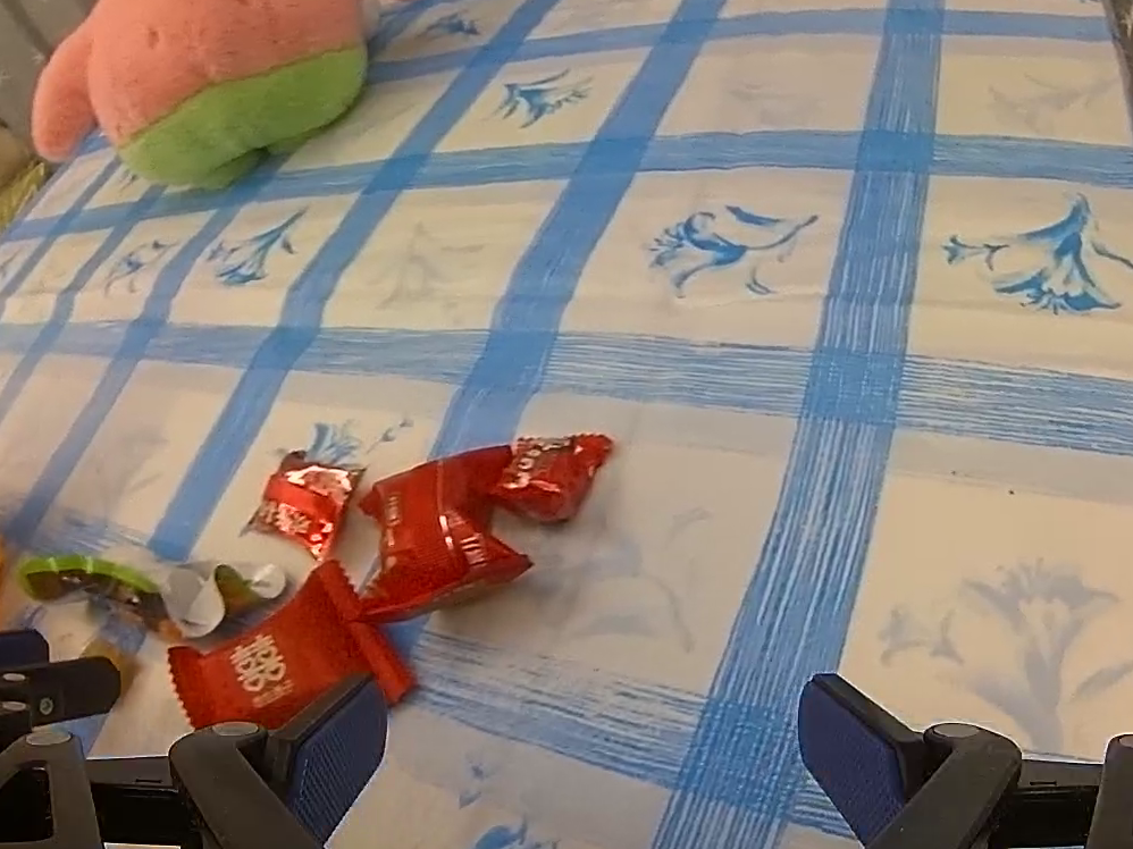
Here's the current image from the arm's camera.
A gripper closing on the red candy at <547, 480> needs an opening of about 0.024 m.
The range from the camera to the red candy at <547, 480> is 0.237 m.
